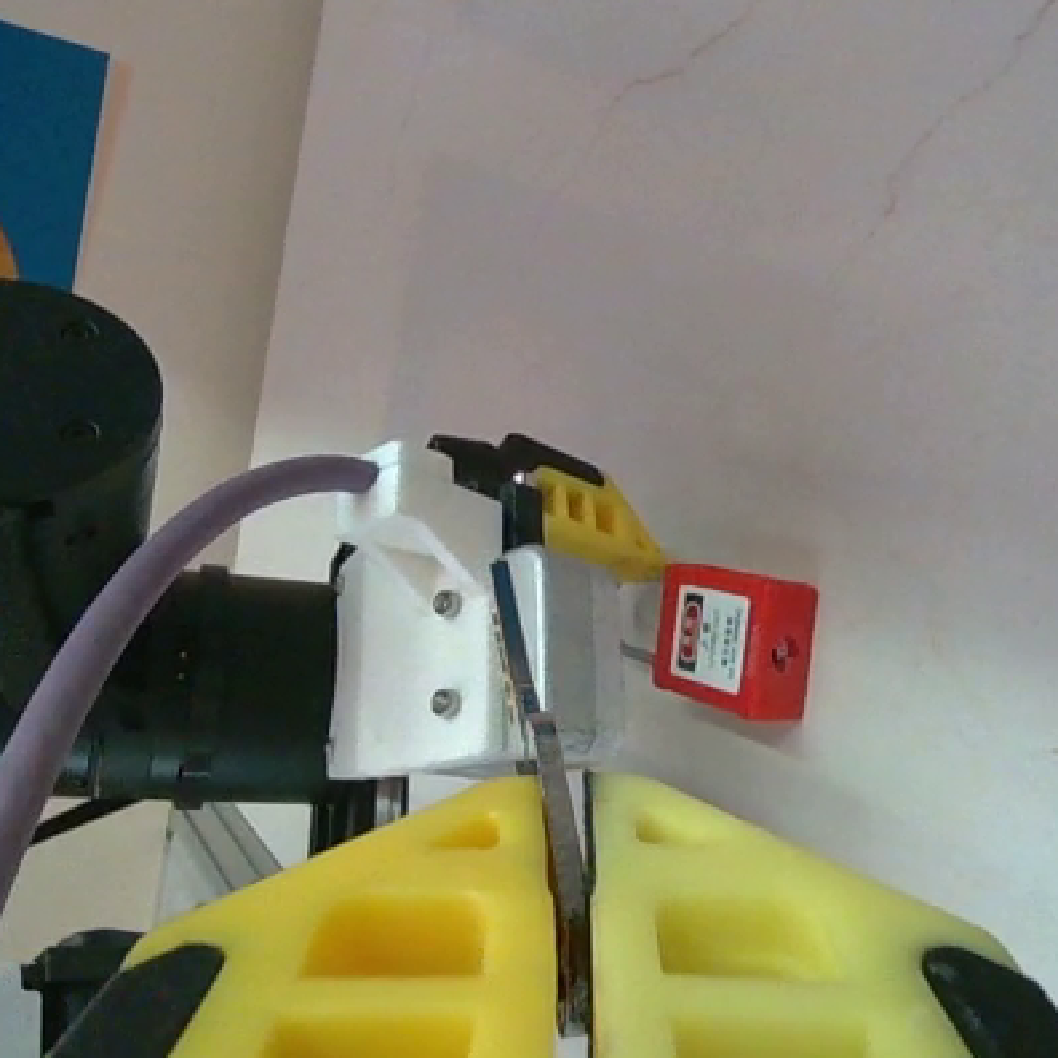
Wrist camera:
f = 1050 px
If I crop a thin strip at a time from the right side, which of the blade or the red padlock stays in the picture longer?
the blade
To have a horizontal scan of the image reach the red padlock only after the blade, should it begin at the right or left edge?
left
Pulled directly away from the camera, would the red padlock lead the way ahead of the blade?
yes
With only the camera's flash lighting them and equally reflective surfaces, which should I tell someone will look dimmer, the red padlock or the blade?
the red padlock
